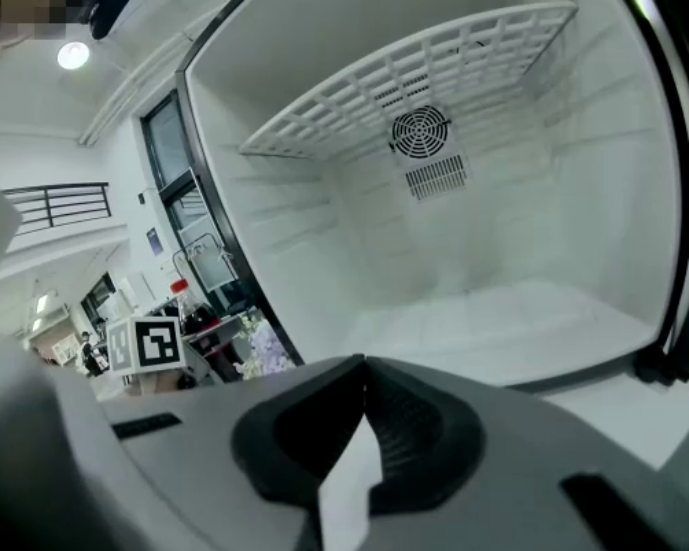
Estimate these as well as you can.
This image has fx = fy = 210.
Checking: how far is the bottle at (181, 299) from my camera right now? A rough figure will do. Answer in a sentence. From the viewpoint of this photo, the bottle at (181, 299) is 29 cm away.
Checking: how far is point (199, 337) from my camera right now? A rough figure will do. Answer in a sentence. From the viewpoint of this photo, point (199, 337) is 26 cm away.
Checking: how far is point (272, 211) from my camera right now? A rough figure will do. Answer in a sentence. From the viewpoint of this photo, point (272, 211) is 23 cm away.
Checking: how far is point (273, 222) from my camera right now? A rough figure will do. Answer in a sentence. From the viewpoint of this photo, point (273, 222) is 23 cm away.
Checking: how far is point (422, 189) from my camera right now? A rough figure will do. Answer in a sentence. From the viewpoint of this photo, point (422, 189) is 29 cm away.
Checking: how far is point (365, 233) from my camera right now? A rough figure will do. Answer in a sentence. From the viewpoint of this photo, point (365, 233) is 36 cm away.
